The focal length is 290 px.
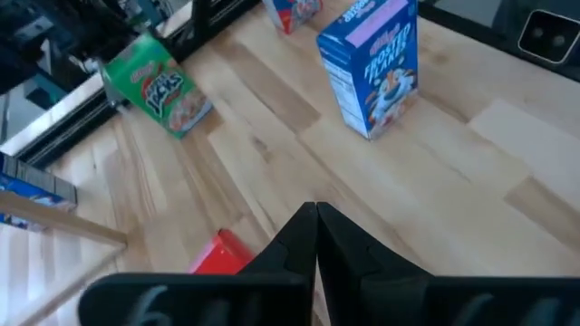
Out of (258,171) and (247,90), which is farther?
(247,90)

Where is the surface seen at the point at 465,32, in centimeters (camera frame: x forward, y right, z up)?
(33.8, 20.2, 15.5)

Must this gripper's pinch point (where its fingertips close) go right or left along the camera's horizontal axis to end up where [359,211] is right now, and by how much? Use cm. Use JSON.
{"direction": "right", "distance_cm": 5.5}

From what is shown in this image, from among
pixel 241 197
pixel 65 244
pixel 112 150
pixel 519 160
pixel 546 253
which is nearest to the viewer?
pixel 546 253

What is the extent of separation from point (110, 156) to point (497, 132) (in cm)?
52.1

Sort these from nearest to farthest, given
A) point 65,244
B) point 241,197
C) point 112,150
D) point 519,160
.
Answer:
point 519,160
point 241,197
point 65,244
point 112,150

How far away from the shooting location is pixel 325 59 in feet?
0.813

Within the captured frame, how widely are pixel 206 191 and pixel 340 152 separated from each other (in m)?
0.170

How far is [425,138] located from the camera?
0.294 metres

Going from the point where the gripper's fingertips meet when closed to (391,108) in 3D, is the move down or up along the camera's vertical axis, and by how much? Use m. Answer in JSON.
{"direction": "up", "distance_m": 0.077}

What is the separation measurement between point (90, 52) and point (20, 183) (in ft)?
0.702

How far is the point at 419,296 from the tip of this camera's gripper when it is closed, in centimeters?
7.1

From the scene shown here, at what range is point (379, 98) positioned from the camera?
0.889 ft

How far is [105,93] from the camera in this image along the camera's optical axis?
53.9cm

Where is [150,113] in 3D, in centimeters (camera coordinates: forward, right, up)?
(38.1, -18.4, 6.8)

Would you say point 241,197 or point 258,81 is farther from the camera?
point 258,81

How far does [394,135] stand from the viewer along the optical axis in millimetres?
308

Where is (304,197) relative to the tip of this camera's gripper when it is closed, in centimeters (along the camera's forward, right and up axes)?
(20.0, 0.3, -1.5)

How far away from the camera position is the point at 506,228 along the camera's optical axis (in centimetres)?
23.2

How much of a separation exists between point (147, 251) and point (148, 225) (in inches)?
1.33

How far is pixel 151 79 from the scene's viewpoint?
0.359 meters

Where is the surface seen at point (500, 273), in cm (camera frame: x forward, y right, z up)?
(22.0, 15.8, -8.1)

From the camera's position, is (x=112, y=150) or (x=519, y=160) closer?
(x=519, y=160)

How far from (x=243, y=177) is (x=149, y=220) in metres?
0.137

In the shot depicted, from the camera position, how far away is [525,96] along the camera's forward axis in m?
0.278

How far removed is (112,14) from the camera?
43.6 centimetres

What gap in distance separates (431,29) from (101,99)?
1.834 feet
